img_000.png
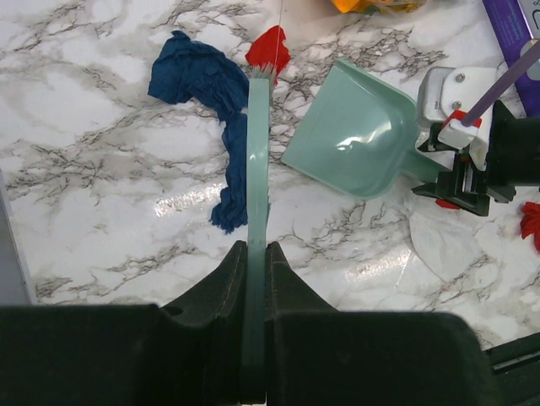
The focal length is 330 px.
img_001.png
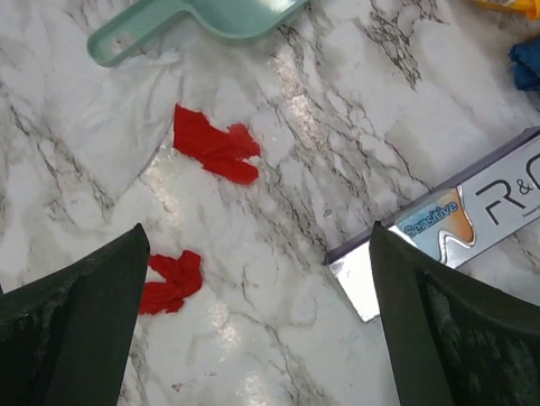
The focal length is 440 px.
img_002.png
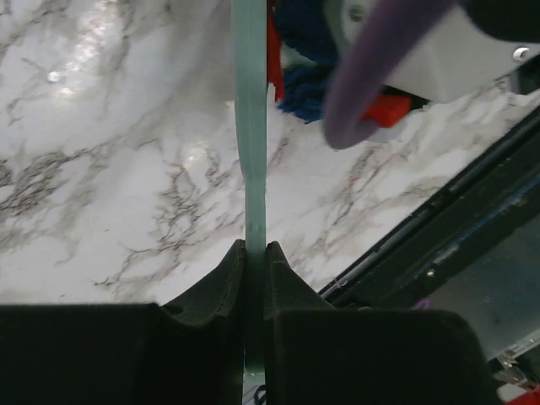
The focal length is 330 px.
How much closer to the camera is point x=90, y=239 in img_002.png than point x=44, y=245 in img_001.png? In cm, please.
9.8

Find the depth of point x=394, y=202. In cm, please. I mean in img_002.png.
33.2

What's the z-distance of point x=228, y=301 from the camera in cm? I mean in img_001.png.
35.4

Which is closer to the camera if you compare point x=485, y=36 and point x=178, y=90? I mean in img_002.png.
point x=485, y=36

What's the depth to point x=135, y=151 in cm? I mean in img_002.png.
23.5

